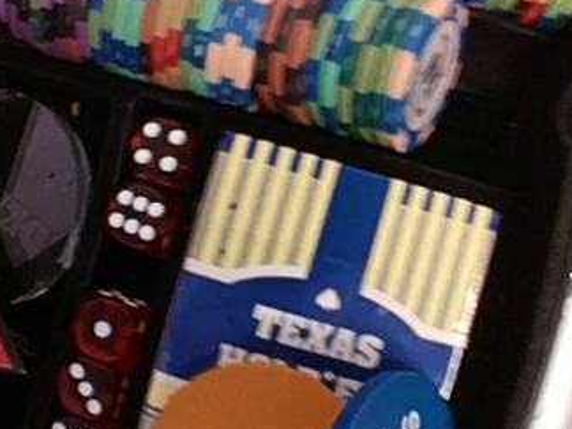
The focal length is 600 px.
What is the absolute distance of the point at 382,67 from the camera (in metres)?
0.122

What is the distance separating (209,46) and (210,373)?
0.232 feet

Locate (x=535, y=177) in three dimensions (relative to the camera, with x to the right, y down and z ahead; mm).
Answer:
(59, -8, 133)

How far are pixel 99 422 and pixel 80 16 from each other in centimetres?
9.8

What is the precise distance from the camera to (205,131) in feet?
0.467

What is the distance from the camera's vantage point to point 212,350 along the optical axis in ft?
0.432

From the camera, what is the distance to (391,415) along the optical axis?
4.27 inches

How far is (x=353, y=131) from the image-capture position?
13.5cm

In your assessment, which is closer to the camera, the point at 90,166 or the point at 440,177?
the point at 440,177

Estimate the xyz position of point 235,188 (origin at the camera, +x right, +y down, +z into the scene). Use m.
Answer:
(-0.011, -0.006, 0.133)

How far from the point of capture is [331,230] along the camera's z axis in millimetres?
131

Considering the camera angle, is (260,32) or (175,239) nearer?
(260,32)

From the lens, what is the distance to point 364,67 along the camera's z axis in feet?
0.402

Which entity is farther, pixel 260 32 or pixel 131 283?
pixel 131 283

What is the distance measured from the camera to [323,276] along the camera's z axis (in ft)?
0.430

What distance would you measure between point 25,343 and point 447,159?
0.120 meters

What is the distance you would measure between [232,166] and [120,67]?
37 millimetres

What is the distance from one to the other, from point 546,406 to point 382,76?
0.335ft

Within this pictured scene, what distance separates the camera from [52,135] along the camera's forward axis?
6.05 inches

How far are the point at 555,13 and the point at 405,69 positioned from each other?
4.6 cm

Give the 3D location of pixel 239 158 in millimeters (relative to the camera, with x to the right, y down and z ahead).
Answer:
(-10, -12, 133)
